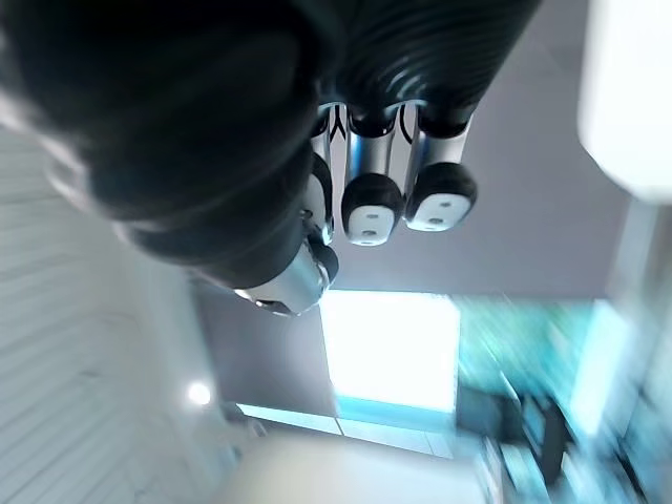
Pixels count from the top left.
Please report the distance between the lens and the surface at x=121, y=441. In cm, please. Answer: 211.9
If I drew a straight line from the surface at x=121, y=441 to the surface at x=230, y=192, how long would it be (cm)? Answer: 269.6
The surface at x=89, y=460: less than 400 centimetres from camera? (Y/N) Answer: Y
